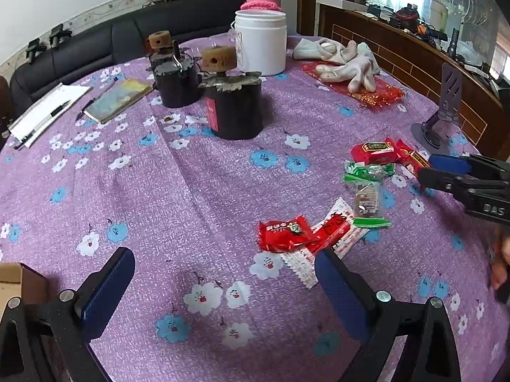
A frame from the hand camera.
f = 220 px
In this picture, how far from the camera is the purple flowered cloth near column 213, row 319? ~12.4 centimetres
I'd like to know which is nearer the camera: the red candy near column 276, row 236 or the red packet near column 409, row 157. the red candy
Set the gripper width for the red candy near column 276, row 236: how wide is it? ~2.1 centimetres
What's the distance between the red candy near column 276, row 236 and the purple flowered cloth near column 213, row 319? ~7.1 centimetres
